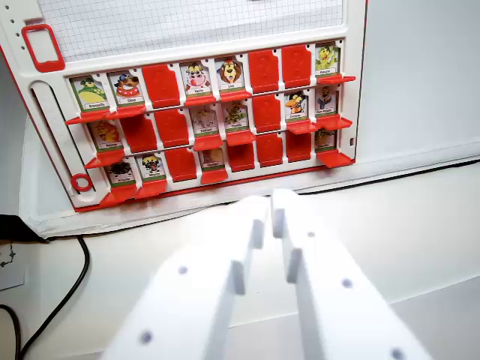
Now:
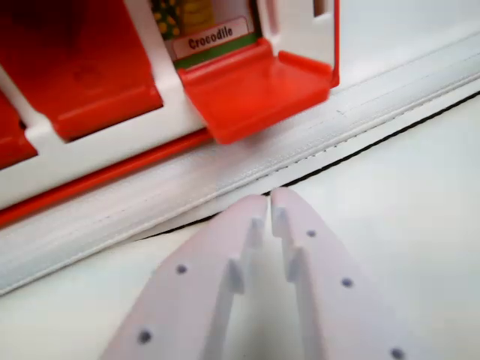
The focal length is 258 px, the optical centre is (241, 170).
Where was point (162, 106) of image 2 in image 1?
[310, 159]
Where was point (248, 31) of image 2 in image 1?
[332, 145]
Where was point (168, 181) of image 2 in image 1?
[303, 178]
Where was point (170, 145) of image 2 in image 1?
[307, 168]
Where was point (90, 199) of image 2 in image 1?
[283, 177]
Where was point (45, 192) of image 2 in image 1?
[276, 172]
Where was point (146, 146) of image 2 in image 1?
[302, 167]
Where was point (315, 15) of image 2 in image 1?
[350, 145]
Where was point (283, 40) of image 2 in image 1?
[341, 150]
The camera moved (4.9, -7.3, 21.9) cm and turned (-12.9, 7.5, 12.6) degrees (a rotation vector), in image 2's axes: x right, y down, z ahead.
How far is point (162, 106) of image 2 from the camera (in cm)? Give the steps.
In image 1: (310, 159)
Lens distortion: small
With the camera's turn undone = (310, 159) rotated by (12.9, -7.5, -12.6) degrees = (267, 89)
Parallax in x = 267 - 162 = 105 px
Pixels from centre = 267 - 241 = 26 px
Depth = (focal length * move right - pixels from centre * move ahead) / parallax = (258 * 4.9 - 26 * 21.9) / 105 = (1264.2 - 569.4) / 105 = 694.8 / 105 = 6.6 cm
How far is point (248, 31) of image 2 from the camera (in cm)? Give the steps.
In image 1: (332, 145)
Lens distortion: small
With the camera's turn undone = (332, 145) rotated by (12.9, -7.5, -12.6) degrees = (285, 70)
Parallax in y = 70 - 31 = 39 px
Pixels from centre = 70 - 170 = -100 px
Depth = (focal length * move down - pixels from centre * move ahead) / parallax = (258 * (-7.3) - (-100) * 21.9) / 39 = (-1883.4 - (-2190)) / 39 = 306.6 / 39 = 7.9 cm
